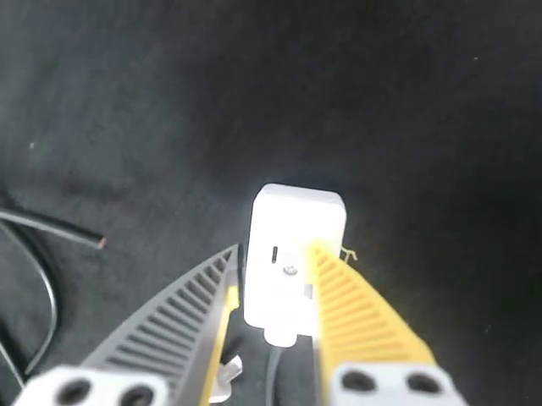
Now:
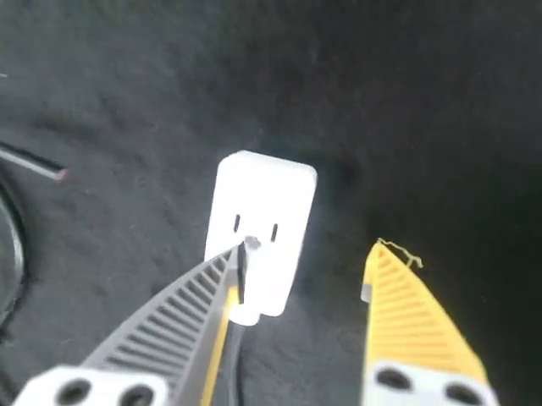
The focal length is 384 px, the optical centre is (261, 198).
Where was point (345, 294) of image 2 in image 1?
hidden
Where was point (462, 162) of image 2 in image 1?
[487, 204]
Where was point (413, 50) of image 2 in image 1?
[442, 100]
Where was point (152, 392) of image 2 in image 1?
on the gripper
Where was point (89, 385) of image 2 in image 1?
on the gripper
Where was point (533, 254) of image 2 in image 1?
out of view
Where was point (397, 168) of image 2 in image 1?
[425, 211]
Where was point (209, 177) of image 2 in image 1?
[239, 222]
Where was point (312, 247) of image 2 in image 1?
hidden
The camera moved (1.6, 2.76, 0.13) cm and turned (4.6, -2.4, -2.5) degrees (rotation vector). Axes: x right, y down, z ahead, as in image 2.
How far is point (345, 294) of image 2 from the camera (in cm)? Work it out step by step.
In image 1: hidden, so can't triangulate
Depth ≈ 14.1 cm
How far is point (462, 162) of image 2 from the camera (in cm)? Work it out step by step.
In image 1: (487, 204)
Lens distortion: small
With the camera's turn undone = (487, 204) rotated by (-4.6, 2.4, 2.5) degrees = (509, 246)
Shift in y = 246 - 162 = 84 px
Pixels from centre = 246 - 198 = 48 px
Depth = (focal length * move down - pixels from centre * move ahead) / shift = (384 * 2.76 - 48 * 0.13) / 84 = (1059.84 - 6.24) / 84 = 1053.6 / 84 = 12.5 cm
